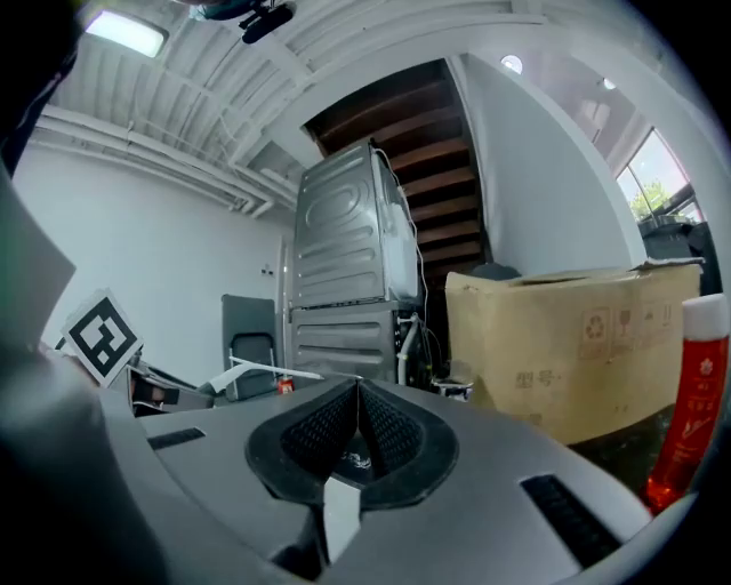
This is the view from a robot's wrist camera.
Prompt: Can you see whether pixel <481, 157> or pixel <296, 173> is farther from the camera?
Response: pixel <296, 173>

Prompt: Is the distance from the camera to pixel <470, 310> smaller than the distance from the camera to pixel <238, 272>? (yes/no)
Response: Yes.

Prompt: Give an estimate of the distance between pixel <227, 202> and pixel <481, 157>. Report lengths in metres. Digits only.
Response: 2.80

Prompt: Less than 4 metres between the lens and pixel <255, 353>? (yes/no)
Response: Yes.

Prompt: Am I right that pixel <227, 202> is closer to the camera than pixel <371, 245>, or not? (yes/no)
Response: No.

